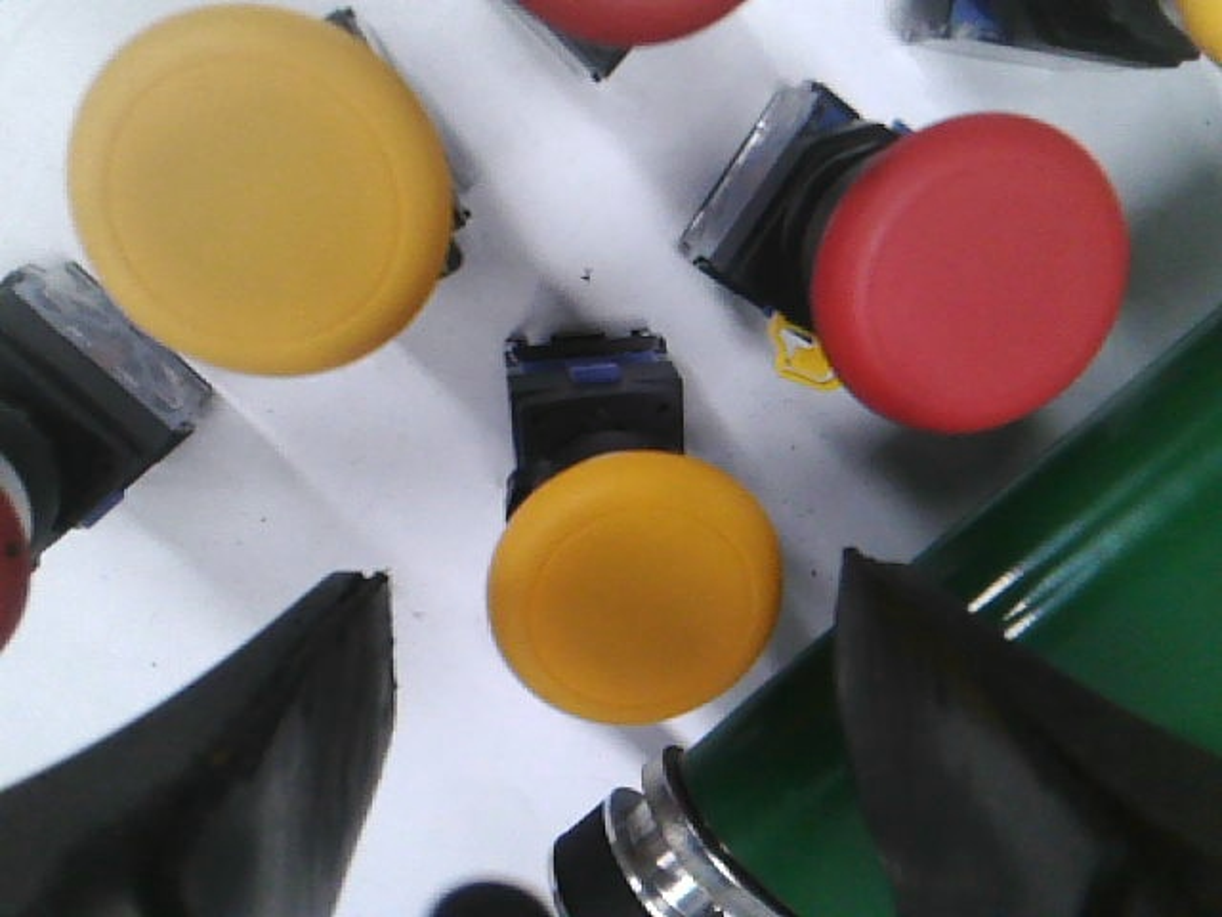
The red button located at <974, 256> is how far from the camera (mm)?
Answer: 110
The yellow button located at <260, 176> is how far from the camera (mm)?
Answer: 96
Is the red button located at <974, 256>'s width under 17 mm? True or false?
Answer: false
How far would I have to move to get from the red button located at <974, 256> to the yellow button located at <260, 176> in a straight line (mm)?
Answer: 80
